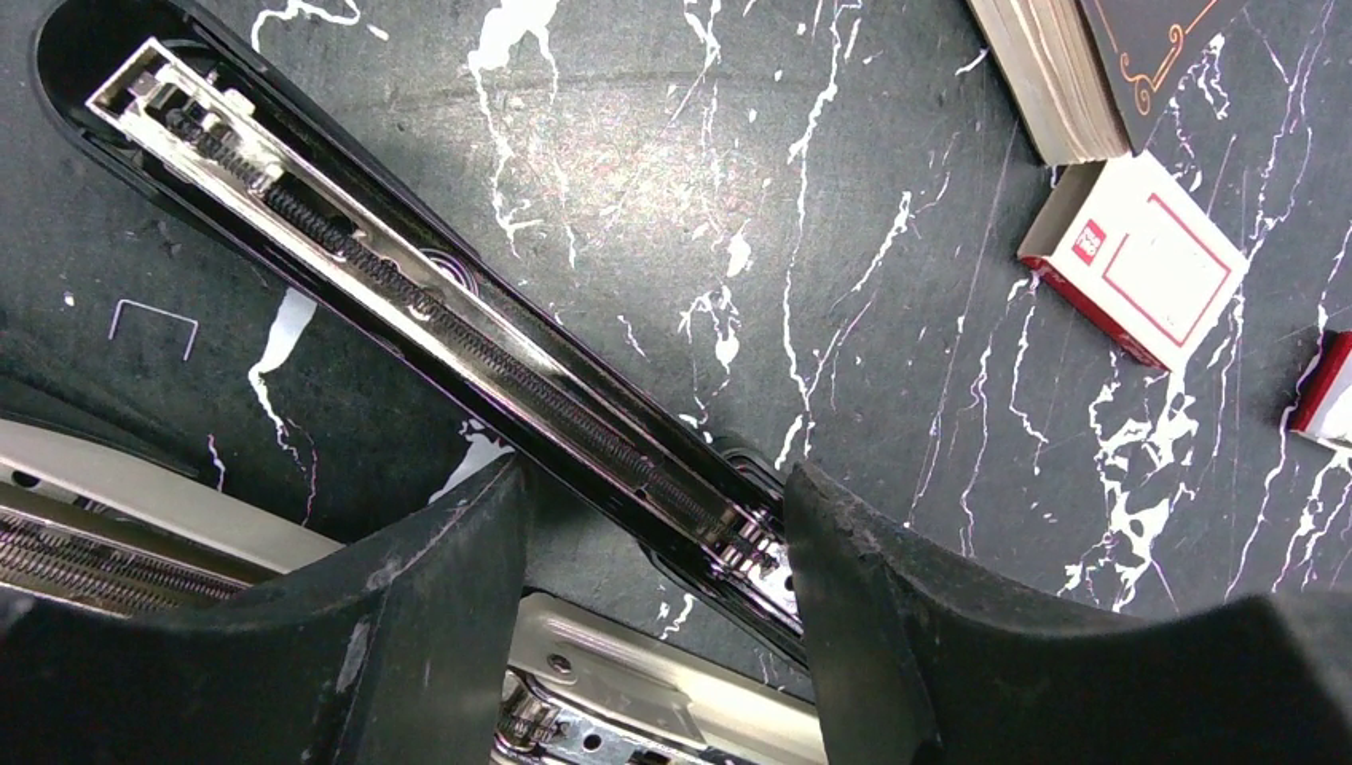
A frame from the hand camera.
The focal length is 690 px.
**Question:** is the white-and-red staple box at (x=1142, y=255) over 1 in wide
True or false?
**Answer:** true

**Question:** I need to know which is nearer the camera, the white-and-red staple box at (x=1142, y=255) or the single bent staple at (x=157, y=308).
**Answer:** Measured from the camera, the closer of the white-and-red staple box at (x=1142, y=255) and the single bent staple at (x=157, y=308) is the single bent staple.

